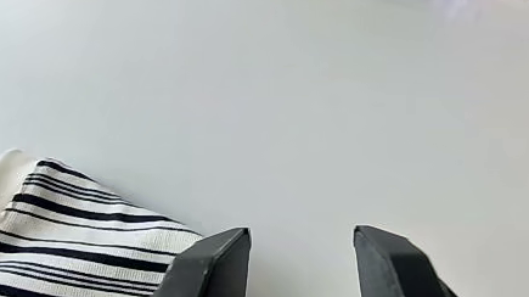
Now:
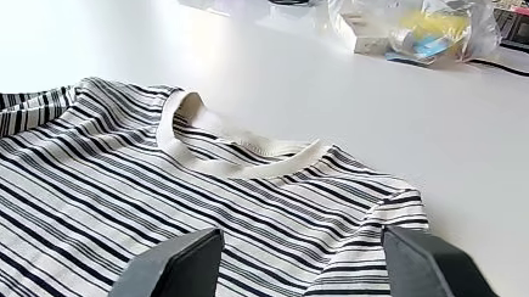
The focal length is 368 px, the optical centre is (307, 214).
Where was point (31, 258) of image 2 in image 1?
out of view
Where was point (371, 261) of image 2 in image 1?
out of view
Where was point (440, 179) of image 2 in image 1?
[316, 228]
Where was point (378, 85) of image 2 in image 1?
[213, 14]
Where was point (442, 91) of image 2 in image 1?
[317, 18]
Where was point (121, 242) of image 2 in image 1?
out of view
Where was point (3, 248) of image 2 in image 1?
out of view
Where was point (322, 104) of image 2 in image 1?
[99, 67]
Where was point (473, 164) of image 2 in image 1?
[370, 177]
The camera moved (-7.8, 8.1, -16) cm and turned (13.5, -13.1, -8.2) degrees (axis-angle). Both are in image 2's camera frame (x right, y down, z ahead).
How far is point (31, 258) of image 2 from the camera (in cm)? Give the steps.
Match in image 1: out of view, so can't triangulate
Estimated depth ≈ 20.7 cm
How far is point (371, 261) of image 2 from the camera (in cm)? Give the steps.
Match in image 1: out of view, so can't triangulate
Estimated depth ≈ 22.5 cm
